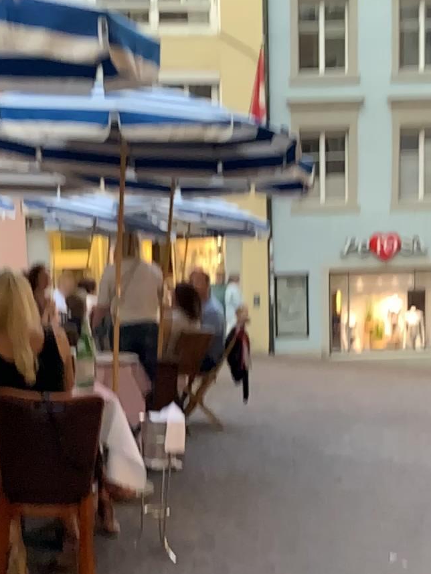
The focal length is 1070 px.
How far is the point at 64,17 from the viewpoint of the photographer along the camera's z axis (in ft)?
9.74

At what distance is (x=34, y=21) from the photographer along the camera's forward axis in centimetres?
296

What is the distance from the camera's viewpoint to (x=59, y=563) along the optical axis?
4.36 meters

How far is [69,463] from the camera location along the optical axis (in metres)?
4.05

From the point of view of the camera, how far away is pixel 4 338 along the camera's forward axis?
414cm
